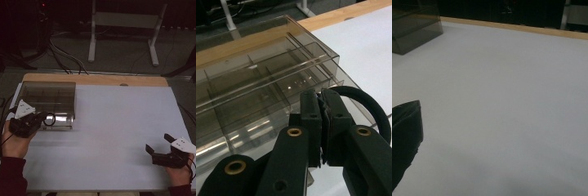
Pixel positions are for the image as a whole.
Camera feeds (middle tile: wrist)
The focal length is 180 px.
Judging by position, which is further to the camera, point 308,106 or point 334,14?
point 334,14

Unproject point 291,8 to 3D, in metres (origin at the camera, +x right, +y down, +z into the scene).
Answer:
(-0.027, -0.888, 1.756)

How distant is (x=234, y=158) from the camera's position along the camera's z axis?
6.3cm

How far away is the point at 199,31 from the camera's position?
1585 mm

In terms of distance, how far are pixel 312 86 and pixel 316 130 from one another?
15.6cm

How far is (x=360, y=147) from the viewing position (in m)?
0.063

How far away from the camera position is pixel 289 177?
0.168ft

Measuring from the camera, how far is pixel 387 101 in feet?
0.955

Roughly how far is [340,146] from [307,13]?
173.0cm

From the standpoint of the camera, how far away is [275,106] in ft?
0.666

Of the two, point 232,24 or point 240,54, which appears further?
point 232,24

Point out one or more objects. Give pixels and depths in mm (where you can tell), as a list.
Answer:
- box (229, 94): 181 mm
- thin black ring (377, 112)

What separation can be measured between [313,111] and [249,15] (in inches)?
73.29

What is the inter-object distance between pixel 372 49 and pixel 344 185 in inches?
11.53

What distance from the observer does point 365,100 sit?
3.88 inches

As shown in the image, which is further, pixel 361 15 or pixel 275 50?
pixel 361 15

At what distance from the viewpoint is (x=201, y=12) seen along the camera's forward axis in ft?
4.616

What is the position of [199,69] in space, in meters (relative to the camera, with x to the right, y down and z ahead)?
(-0.141, -0.042, 0.271)
